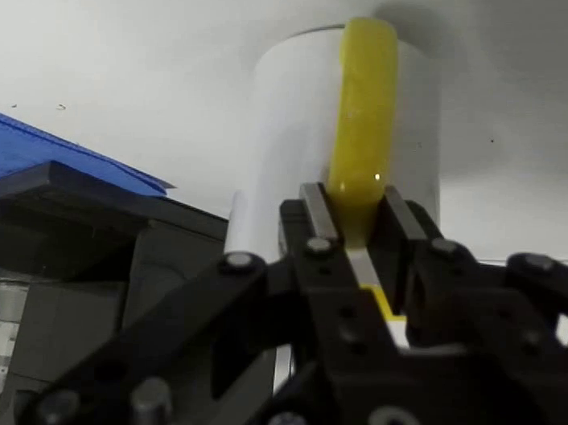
What's the span of the yellow handle @ (365, 100) along its longest direction, in metres?
=> 0.072 m
Determine the physical width of the yellow handle @ (365, 100). [metres]
=> 0.016 m
